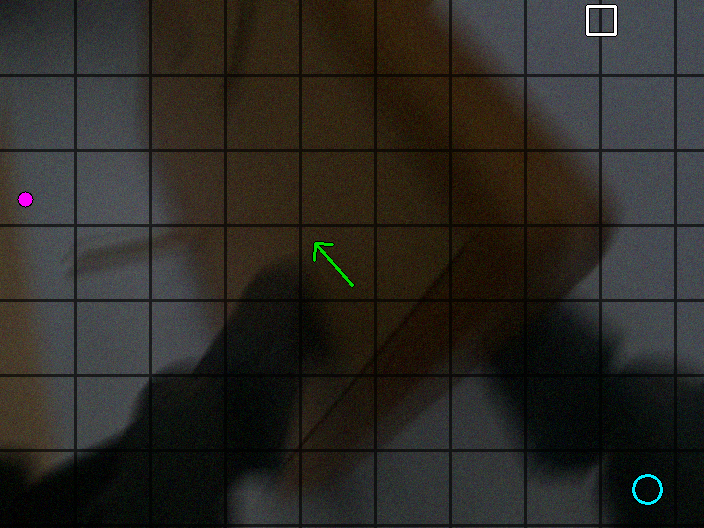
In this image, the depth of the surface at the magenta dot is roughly 201 mm.
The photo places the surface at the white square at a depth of 241 mm.
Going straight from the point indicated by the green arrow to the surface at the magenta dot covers 175 mm.
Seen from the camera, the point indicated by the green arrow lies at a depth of 89 mm.
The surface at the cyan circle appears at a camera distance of 63 mm.
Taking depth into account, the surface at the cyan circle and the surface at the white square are 250 mm apart.
